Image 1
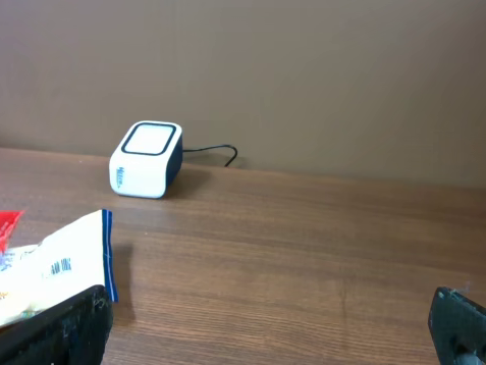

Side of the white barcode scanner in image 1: left.
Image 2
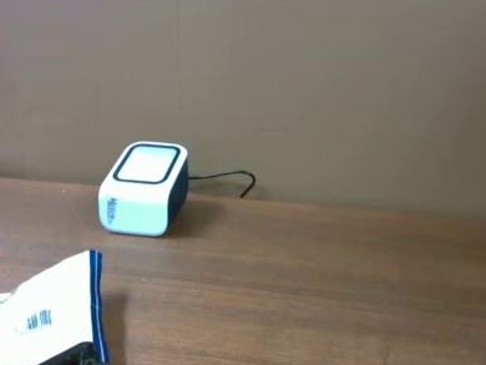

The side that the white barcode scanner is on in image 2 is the left.
